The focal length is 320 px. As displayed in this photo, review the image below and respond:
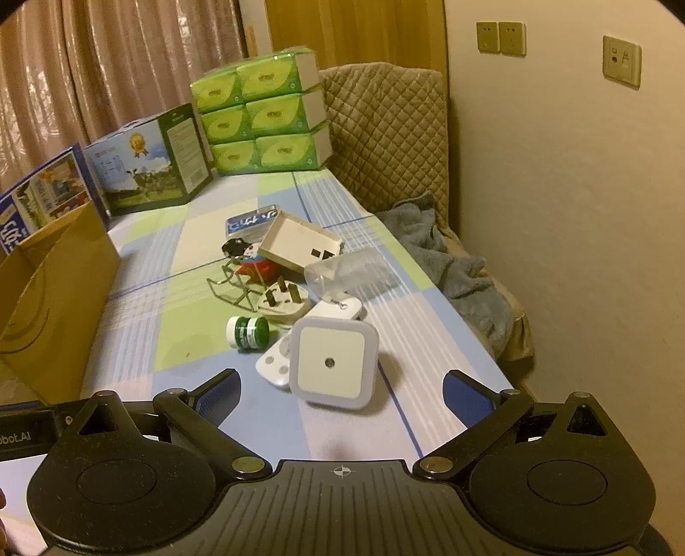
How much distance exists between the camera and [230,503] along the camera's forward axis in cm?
4.5

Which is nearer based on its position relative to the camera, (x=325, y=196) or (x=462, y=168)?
(x=325, y=196)

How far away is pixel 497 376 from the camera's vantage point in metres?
0.241

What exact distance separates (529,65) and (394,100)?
1.207ft

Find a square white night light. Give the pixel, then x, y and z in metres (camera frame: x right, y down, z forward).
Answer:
(332, 364), at (-0.007, 0.050, 0.232)

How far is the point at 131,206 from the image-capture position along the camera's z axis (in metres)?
0.621

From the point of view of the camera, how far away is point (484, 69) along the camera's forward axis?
620 mm

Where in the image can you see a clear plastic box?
[351,272]

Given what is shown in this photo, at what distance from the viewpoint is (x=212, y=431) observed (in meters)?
0.068

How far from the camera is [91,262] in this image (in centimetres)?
37.0

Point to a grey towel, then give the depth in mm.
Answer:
[454, 274], 725 mm

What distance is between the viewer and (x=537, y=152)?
0.598m

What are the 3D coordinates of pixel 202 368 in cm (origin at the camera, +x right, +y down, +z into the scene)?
(-13.8, 7.2, 29.0)

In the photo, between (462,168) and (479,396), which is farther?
(462,168)

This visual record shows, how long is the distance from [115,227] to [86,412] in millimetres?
728

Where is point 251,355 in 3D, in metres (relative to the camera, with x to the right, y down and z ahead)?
(-0.087, 0.057, 0.296)

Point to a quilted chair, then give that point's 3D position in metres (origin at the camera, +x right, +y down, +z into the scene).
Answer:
(385,137), at (0.117, -0.421, 0.773)

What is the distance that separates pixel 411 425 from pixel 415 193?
78.4 cm

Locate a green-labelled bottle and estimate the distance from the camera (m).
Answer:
(248, 334), 0.281 m

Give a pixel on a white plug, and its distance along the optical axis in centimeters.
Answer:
(283, 302), 31.7 centimeters

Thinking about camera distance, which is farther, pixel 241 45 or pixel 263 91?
pixel 241 45

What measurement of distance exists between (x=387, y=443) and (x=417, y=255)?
1.779 ft

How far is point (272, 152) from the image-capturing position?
609 millimetres
